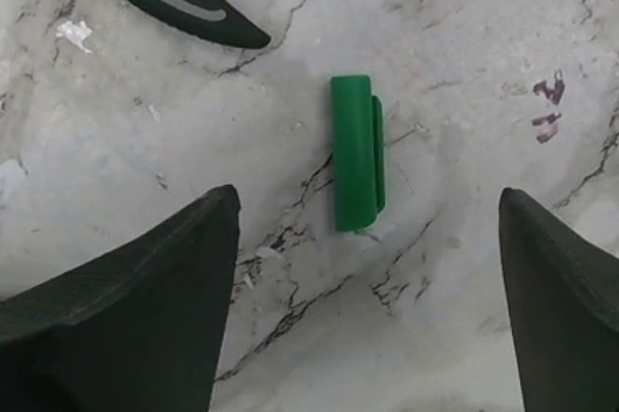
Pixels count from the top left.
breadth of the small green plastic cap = 1.4 centimeters
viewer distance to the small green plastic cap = 17.4 centimeters
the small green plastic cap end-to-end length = 4.2 centimeters
